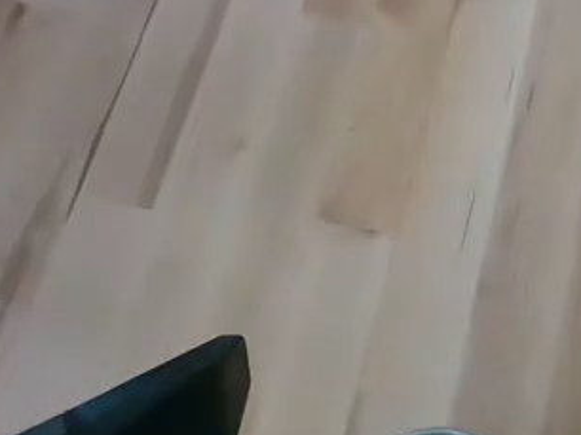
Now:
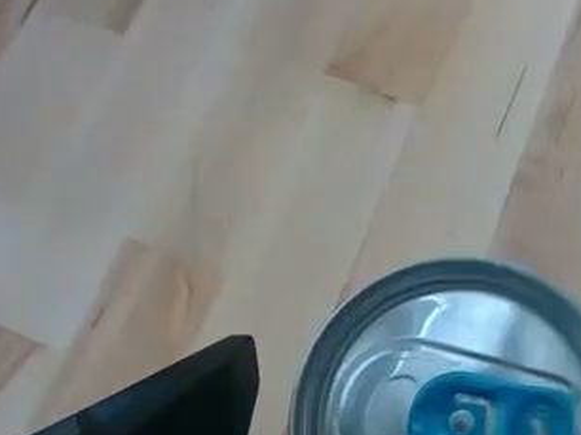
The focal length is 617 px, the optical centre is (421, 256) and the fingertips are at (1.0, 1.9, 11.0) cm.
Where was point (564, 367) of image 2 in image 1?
out of view
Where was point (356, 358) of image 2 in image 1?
out of view
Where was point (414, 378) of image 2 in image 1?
out of view
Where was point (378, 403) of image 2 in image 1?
out of view
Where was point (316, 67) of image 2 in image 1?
[307, 215]
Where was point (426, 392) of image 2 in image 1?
out of view
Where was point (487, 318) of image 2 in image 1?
out of view
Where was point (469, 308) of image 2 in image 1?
out of view
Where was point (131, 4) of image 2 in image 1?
[156, 180]
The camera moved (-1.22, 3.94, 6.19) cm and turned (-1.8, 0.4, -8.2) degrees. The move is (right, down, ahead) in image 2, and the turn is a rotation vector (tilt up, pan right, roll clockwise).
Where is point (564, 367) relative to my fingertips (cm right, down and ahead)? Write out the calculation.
In image 1: out of view, so can't triangulate
Depth ≈ 9.5 cm
Right of the camera = (x − centre x) × depth / focal length = (564 − 421) × 9.5 / 617 = 2.2 cm
Down from the camera = (y − centre y) × depth / focal length = (367 − 256) × 9.5 / 617 = 1.7 cm
From the fingertips = (right, down, depth) − fingertips = (2.2, 1.7, 9.5) − (1.0, 1.9, 11.0) = (1.2, -0.2, -1.5) cm
Would closing now pinch that exact spot? yes
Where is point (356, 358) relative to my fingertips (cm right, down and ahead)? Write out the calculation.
In image 1: out of view, so can't triangulate
Depth ≈ 9.5 cm
Right of the camera = (x − centre x) × depth / focal length = (356 − 421) × 9.5 / 617 = -1.0 cm
Down from the camera = (y − centre y) × depth / focal length = (358 − 256) × 9.5 / 617 = 1.6 cm
From the fingertips = (right, down, depth) − fingertips = (-1.0, 1.6, 9.5) − (1.0, 1.9, 11.0) = (-2.0, -0.3, -1.5) cm
Would closing now pinch that exact spot? maybe
